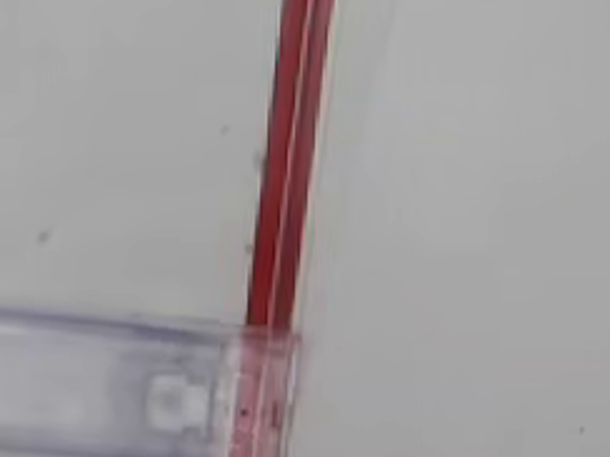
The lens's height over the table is 261 millimetres.
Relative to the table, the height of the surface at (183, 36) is 0 millimetres.
